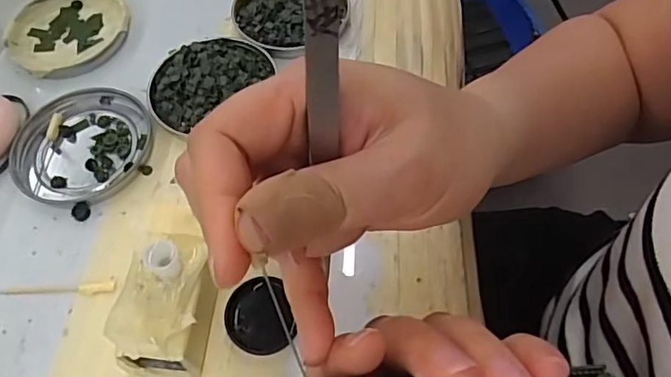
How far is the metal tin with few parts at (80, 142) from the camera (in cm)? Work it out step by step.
Edge pixels: (11, 146), (152, 146)
True size across the line of sight ≈ 8.3 cm
Apparent size = 152 - 11 = 141 px
Focal length ≈ 560 px
Depth = focal length × true size / apparent size = 560 × 8.3 / 141 = 33.0 cm
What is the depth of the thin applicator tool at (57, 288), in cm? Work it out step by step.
Edge pixels: (0, 294), (115, 286)
True size across the line of sight ≈ 5.8 cm
Apparent size = √((115 - 0)² + (294 - 286)²) = 115 px
Depth = focal length × true size / apparent size = 560 × 5.8 / 115 = 28.2 cm
